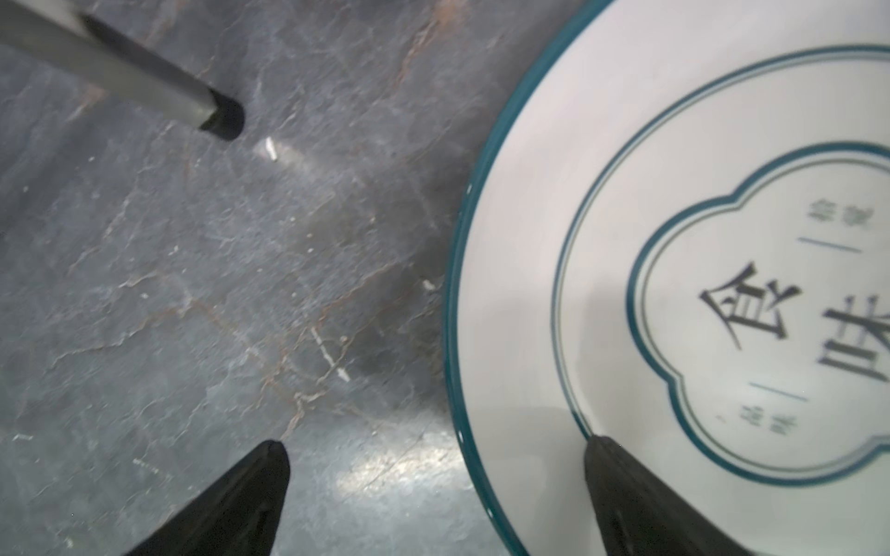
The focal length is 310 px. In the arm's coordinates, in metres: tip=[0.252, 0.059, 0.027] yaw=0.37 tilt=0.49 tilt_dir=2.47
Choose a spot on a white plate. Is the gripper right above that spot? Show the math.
White plate: pixel (669, 302)
Spot straight below the gripper: (445, 419)
Gap right in the image: about 0.068 m
Gap up in the image: about 0.043 m
Image right, in the arm's axes = (cos(yaw), sin(yaw)) = (cos(0.37), sin(0.37)) = (0.932, 0.362)
Image up, in the arm's axes = (-sin(yaw), cos(yaw)) = (-0.362, 0.932)
Move = gap right * image right + gap up * image up = 0.068 * (0.932, 0.362) + 0.043 * (-0.362, 0.932) = (0.048, 0.065) m
New position = tip + move = (0.252, 0.059) + (0.048, 0.065) = (0.300, 0.124) m
Length of the move = sqrt(0.048^2 + 0.065^2) = 0.081 m
Lined up (within 0.02 m)? 0.081 >= 0.02, so no
